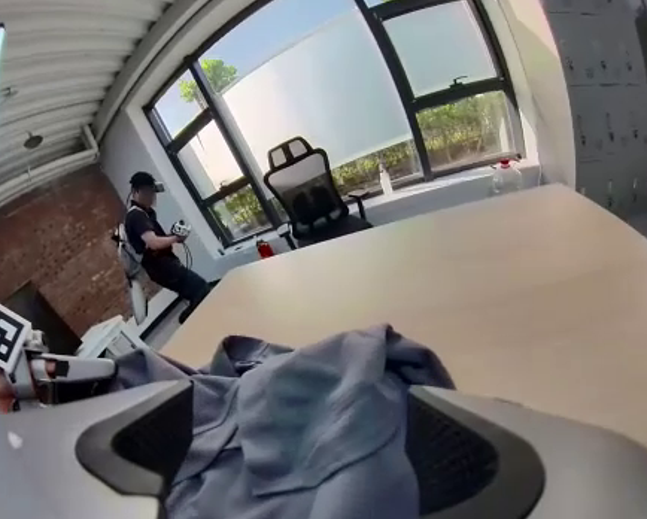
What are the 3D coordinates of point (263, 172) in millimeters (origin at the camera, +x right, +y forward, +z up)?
(-636, 2300, 951)

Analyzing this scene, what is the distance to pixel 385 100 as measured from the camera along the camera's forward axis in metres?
1.719

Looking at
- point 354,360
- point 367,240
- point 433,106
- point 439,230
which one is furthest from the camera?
point 433,106

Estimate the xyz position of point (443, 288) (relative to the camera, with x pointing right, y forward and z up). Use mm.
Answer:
(171, 303, -39)

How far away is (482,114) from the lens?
5.117 feet

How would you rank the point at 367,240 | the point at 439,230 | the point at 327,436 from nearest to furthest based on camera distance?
the point at 327,436, the point at 439,230, the point at 367,240

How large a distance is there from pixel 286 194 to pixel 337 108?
0.971 meters

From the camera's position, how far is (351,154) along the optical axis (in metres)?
2.045

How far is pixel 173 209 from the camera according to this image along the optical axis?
94.76 inches

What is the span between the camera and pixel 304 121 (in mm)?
1953

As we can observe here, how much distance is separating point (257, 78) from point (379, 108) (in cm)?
117.9

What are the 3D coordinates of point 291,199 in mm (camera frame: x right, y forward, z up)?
(-239, 1680, 464)

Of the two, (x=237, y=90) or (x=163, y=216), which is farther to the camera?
(x=163, y=216)

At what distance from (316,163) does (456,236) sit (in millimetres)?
1455

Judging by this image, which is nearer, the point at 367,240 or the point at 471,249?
the point at 471,249

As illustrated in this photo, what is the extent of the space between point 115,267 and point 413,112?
382.0 cm

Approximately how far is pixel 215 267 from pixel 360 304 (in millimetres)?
2830

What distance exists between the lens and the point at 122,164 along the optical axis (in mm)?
2190

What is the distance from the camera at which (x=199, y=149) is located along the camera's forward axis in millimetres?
2270

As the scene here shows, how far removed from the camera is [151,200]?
4.572 feet

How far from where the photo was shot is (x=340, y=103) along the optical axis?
1.809 m

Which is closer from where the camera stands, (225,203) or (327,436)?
(327,436)

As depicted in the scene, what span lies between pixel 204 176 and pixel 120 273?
177.4 cm
